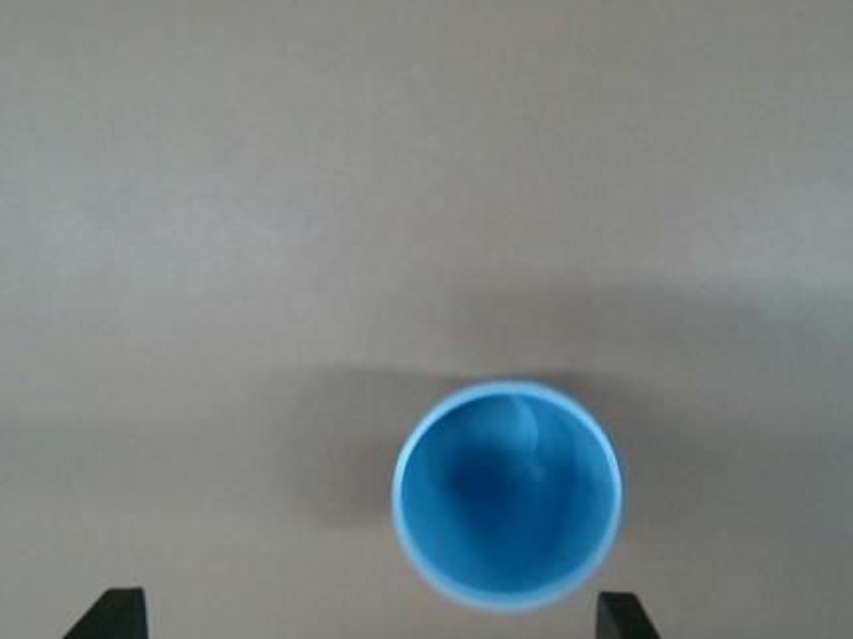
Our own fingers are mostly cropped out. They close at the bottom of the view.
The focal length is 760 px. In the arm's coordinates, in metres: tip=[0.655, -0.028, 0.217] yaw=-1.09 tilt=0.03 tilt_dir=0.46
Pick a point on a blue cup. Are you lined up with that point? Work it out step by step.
Blue cup: at (506, 492)
Spot straight below the gripper: (391, 501)
Offset right in the picture ≈ 0.052 m
Offset up in the picture ≈ -0.019 m
Picture right, in the arm's axes = (cos(yaw), sin(yaw)) = (cos(-1.09), sin(-1.09)) = (0.462, -0.887)
Picture up, in the arm's axes = (-sin(yaw), cos(yaw)) = (0.887, 0.462)
Move = offset right * picture right + offset up * picture up = 0.052 * (0.462, -0.887) + (-0.019) * (0.887, 0.462) = (0.007, -0.055) m
New position = tip + move = (0.655, -0.028) + (0.007, -0.055) = (0.662, -0.083) m
Length of the move = sqrt(0.007^2 + (-0.055)^2) = 0.055 m
Lined up (within 0.02 m)? 0.055 >= 0.02, so no
